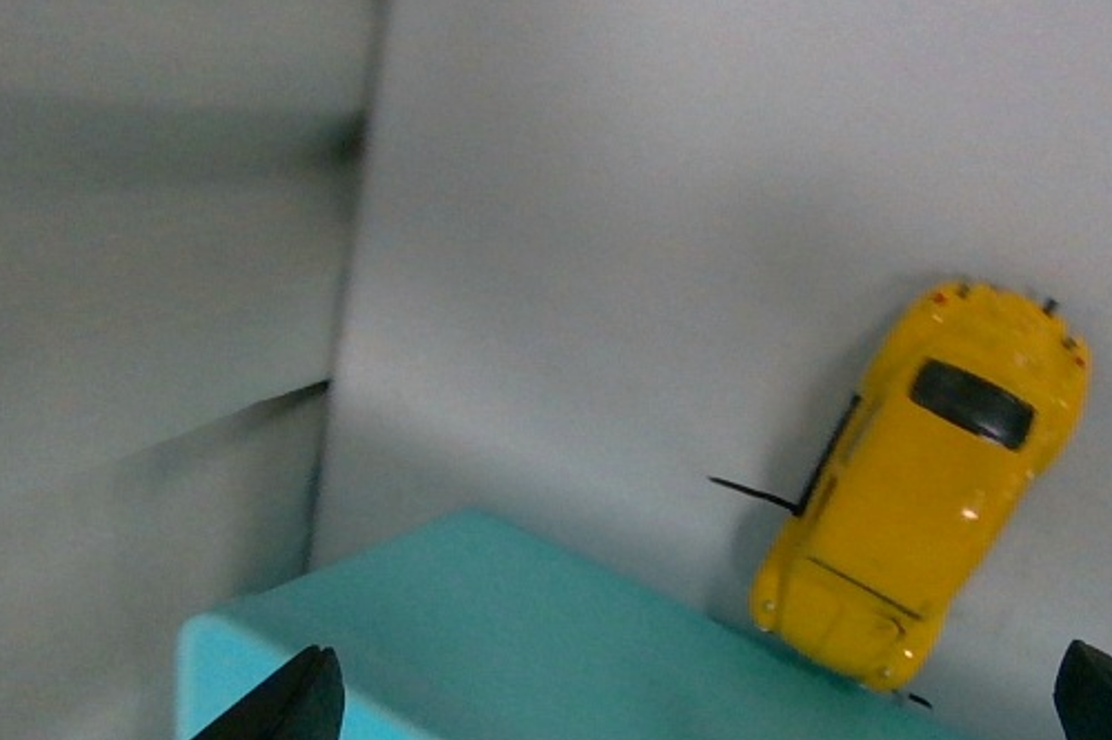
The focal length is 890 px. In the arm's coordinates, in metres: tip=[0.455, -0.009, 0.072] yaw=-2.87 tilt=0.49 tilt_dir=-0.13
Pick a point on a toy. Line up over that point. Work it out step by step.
Toy: at (917, 487)
Going straight down, the gripper lands at: (862, 421)
Error right in the picture ≈ 0.014 m
Error up in the picture ≈ -0.012 m
Picture right, in the arm's axes = (cos(yaw), sin(yaw)) = (cos(-2.87), sin(-2.87)) = (-0.963, -0.268)
Picture up, in the arm's axes = (-sin(yaw), cos(yaw)) = (0.268, -0.963)
Move = error right × picture right + error up × picture up = 0.014 × (-0.963, -0.268) + (-0.012) × (0.268, -0.963) = (-0.017, 0.008) m
Target = tip + move = (0.455, -0.009) + (-0.017, 0.008) = (0.438, -0.001) m
Distance to move = √((-0.017)² + 0.008²) = 0.019 m
Already lined up (within 0.02 m)? 0.019 < 0.02, so yes
